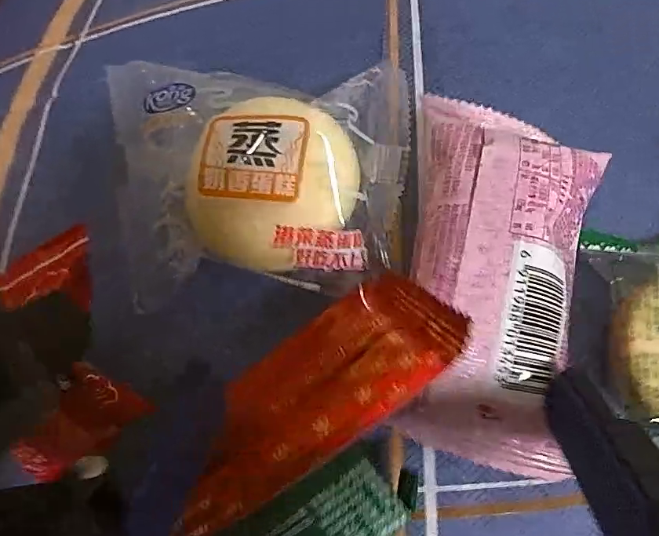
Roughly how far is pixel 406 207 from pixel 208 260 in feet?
0.245

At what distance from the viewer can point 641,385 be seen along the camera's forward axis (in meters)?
0.112

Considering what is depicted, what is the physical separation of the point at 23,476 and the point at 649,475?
21.5 centimetres

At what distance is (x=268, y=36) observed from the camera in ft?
0.679

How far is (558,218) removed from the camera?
117 mm

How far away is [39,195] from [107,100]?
0.059 m

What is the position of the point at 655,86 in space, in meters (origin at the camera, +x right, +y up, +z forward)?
(0.135, 0.075, 0.157)

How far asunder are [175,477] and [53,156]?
0.651ft

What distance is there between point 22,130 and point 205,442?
0.766ft

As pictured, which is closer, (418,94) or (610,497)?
(610,497)

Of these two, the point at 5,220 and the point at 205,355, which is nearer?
the point at 205,355

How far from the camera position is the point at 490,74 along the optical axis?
0.174m

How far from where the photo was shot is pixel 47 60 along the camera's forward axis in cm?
25.1

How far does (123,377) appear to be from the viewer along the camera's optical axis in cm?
16.7

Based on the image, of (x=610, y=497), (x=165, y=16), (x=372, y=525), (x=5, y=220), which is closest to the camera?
(x=610, y=497)

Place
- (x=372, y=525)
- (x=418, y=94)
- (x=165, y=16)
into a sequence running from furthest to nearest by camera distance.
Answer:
(x=165, y=16)
(x=418, y=94)
(x=372, y=525)

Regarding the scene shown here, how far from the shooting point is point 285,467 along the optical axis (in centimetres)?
10.2

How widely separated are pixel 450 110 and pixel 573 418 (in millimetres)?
109

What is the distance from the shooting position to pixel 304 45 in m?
0.199

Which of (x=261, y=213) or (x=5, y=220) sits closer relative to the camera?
(x=261, y=213)

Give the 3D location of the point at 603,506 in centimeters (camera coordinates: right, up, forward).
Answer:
(5.0, -4.6, 7.2)

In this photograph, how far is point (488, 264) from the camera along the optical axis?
11.7cm

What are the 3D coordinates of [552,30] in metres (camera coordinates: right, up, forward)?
(0.096, 0.103, 0.176)
